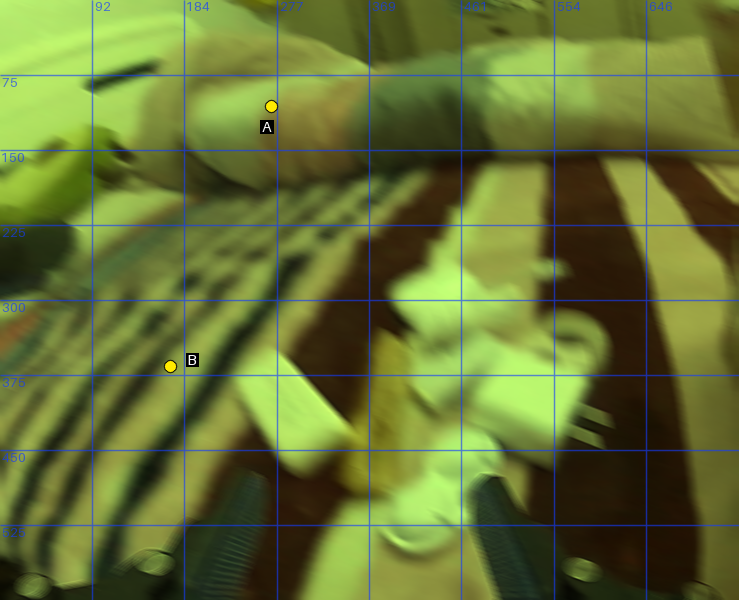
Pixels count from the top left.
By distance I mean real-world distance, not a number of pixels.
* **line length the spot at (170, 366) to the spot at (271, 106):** 48 centimetres.
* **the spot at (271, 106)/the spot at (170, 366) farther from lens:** The spot at (271, 106).
